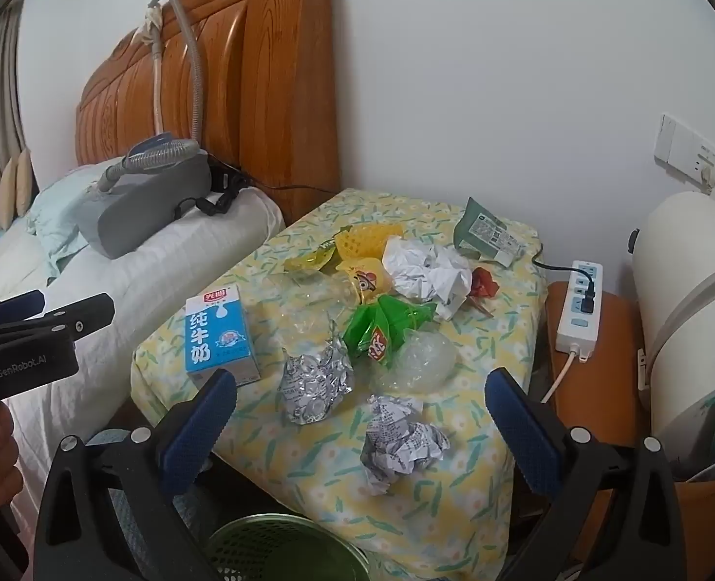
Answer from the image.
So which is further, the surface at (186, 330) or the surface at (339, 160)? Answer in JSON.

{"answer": "surface at (339, 160)"}

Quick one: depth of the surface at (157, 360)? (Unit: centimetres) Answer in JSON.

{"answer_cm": 27.7}

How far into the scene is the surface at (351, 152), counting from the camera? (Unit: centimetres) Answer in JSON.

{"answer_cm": 59.0}

